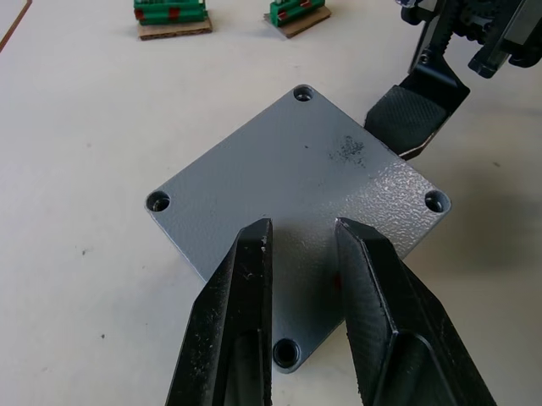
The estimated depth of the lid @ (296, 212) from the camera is 11 cm.
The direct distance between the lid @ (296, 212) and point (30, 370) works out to 13 cm.
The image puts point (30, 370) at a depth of 13 cm.
